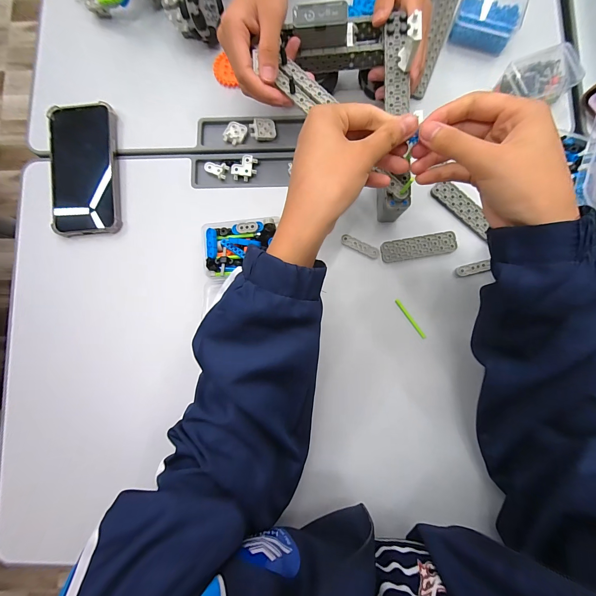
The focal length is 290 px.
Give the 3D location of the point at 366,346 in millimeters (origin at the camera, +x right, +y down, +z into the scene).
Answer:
(82, 58, 347)

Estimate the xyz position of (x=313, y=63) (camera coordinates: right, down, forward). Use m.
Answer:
(0.017, -0.260, 0.322)

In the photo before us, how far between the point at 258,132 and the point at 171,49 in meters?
0.176

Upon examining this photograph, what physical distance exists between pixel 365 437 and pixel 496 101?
0.340 m

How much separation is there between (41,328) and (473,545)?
51.7 centimetres

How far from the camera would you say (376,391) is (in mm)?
344

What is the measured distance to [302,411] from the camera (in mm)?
267

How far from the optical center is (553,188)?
19.2cm

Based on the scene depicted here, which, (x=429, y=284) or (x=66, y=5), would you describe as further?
(x=66, y=5)

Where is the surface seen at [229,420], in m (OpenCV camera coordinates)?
(-0.057, 0.101, 0.240)

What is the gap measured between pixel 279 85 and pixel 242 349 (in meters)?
0.266

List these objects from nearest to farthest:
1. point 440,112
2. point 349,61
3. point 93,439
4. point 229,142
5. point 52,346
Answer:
point 440,112 → point 349,61 → point 229,142 → point 52,346 → point 93,439

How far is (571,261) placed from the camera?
19.8cm

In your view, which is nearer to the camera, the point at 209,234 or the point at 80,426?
the point at 209,234

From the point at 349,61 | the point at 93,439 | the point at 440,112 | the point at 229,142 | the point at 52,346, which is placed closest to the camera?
the point at 440,112

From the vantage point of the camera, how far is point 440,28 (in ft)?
1.214

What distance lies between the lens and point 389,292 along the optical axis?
34.8 cm

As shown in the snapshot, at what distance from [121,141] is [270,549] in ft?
1.528

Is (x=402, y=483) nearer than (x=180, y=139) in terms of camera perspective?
Yes

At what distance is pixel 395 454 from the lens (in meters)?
0.332

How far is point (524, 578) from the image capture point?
0.169 meters

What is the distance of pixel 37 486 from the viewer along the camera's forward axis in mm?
391

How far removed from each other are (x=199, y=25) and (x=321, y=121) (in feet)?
0.906
